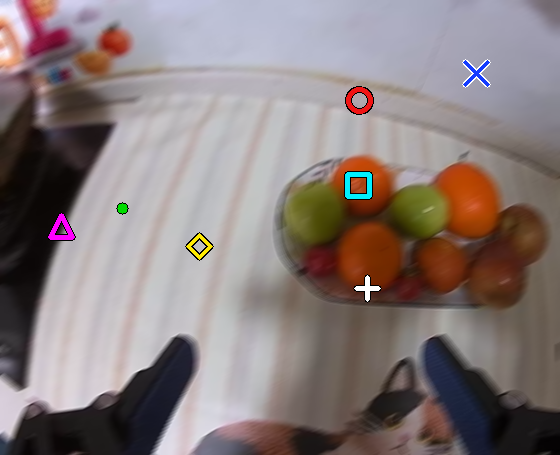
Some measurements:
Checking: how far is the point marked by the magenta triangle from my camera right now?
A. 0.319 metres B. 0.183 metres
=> A. 0.319 metres
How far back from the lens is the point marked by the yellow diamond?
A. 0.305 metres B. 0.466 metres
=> A. 0.305 metres
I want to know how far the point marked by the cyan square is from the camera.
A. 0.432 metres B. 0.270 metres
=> B. 0.270 metres
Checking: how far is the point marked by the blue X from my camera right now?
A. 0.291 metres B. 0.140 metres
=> A. 0.291 metres
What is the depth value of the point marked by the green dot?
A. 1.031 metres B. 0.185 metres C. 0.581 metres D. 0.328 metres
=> D. 0.328 metres
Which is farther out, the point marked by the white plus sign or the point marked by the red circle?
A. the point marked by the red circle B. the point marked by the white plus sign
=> A. the point marked by the red circle
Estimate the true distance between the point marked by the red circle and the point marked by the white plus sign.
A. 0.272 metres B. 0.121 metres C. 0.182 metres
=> A. 0.272 metres
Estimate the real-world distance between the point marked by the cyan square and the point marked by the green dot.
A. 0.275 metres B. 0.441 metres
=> A. 0.275 metres
